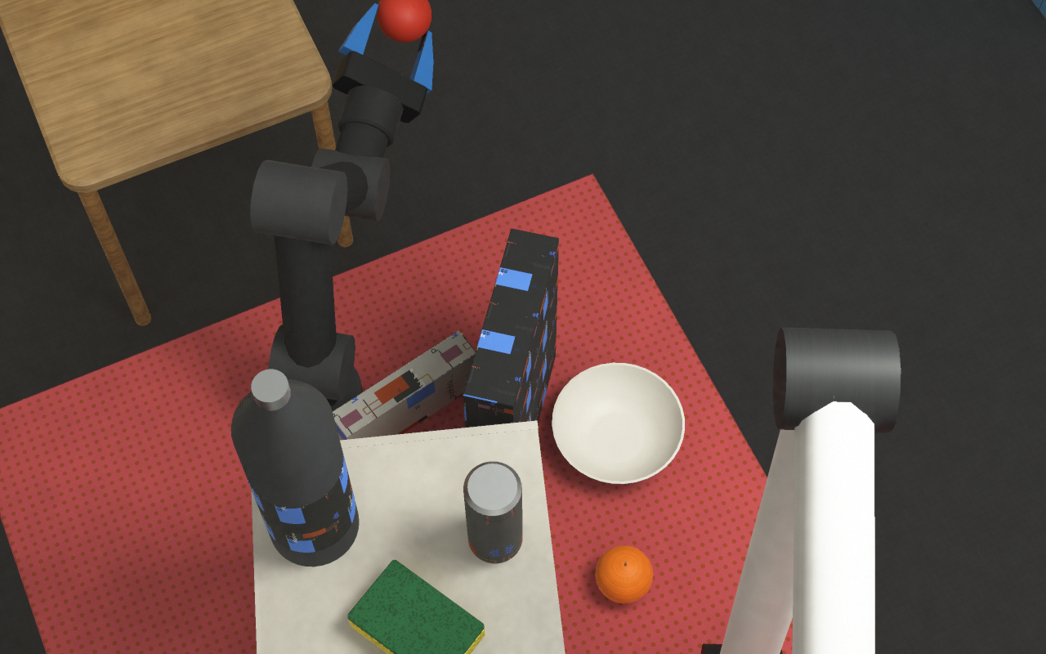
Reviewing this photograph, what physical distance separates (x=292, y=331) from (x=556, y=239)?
312 millimetres

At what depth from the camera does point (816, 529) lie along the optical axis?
1163 millimetres

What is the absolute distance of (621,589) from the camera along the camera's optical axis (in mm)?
1844

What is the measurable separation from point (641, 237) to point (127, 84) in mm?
941

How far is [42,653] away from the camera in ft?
8.60

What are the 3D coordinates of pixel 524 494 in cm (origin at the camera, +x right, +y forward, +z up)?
(0.1, 163.5, -16.5)

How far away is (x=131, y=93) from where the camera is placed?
100.90 inches

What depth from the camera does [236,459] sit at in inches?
77.69

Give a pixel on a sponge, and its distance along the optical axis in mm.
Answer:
(413, 616), 1549 mm

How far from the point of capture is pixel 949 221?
298.5 cm

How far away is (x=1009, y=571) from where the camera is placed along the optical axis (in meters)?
2.68

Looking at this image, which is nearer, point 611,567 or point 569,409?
point 611,567

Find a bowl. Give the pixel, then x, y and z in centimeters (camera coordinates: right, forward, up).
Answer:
[618, 423], at (11.4, 198.9, -11.5)

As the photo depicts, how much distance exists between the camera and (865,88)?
3122 mm

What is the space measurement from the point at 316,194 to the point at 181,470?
0.46m

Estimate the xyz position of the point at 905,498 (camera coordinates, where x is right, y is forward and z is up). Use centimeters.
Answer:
(63.1, 273.8, -28.2)

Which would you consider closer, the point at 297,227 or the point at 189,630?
the point at 297,227

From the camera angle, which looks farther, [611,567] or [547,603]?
[611,567]

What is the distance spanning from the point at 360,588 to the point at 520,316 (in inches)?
13.27
